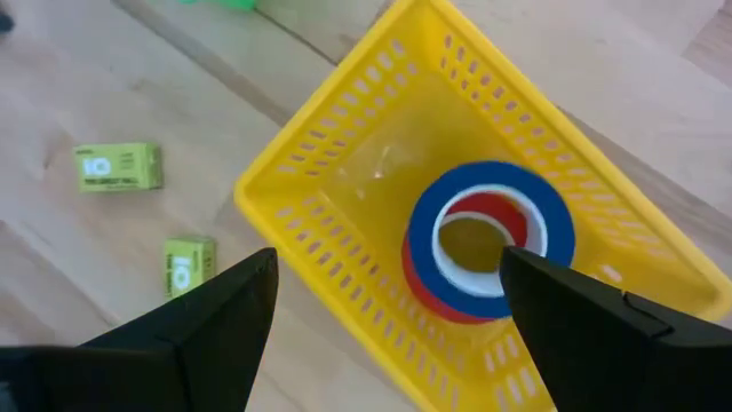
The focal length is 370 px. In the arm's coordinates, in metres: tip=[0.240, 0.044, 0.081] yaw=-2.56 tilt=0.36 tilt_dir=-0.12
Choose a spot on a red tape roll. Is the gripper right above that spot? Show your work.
Red tape roll: pixel (446, 308)
Where the gripper would land: (421, 234)
Gap right in the image ≈ 0.010 m
Gap up in the image ≈ -0.033 m
Image right, in the arm's axes = (cos(yaw), sin(yaw)) = (cos(-2.56), sin(-2.56)) = (-0.836, -0.549)
Image up, in the arm's axes = (-sin(yaw), cos(yaw)) = (0.549, -0.836)
Move = gap right × image right + gap up × image up = 0.010 × (-0.836, -0.549) + (-0.033) × (0.549, -0.836) = (-0.026, 0.022) m
Goal = tip + move = (0.240, 0.044) + (-0.026, 0.022) = (0.214, 0.066) m
Length of the move = √((-0.026)² + 0.022²) = 0.034 m
Lined up (within 0.02 m)? 0.034 ≥ 0.02, so no
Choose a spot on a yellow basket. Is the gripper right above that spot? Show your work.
Yellow basket: pixel (343, 160)
Where the gripper would land: (421, 234)
Gap right in the image ≈ -0.048 m
Gap up in the image ≈ 0.029 m
Image right, in the arm's axes = (cos(yaw), sin(yaw)) = (cos(-2.56), sin(-2.56)) = (-0.836, -0.549)
Image up, in the arm's axes = (-sin(yaw), cos(yaw)) = (0.549, -0.836)
Move = gap right × image right + gap up × image up = -0.048 × (-0.836, -0.549) + 0.029 × (0.549, -0.836) = (0.056, 0.002) m
Goal = tip + move = (0.240, 0.044) + (0.056, 0.002) = (0.296, 0.046) m
Length of the move = √(0.056² + 0.002²) = 0.056 m
Lined up (within 0.02 m)? 0.056 ≥ 0.02, so no
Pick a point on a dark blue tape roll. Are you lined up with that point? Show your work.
Dark blue tape roll: pixel (492, 246)
Where the gripper would land: (421, 234)
Gap right in the image ≈ 0.030 m
Gap up in the image ≈ -0.014 m
Image right, in the arm's axes = (cos(yaw), sin(yaw)) = (cos(-2.56), sin(-2.56)) = (-0.836, -0.549)
Image up, in the arm's axes = (-sin(yaw), cos(yaw)) = (0.549, -0.836)
Move = gap right × image right + gap up × image up = 0.030 × (-0.836, -0.549) + (-0.014) × (0.549, -0.836) = (-0.033, -0.005) m
Goal = tip + move = (0.240, 0.044) + (-0.033, -0.005) = (0.207, 0.039) m
Length of the move = √((-0.033)² + (-0.005)²) = 0.033 m
Lined up (within 0.02 m)? 0.033 ≥ 0.02, so no
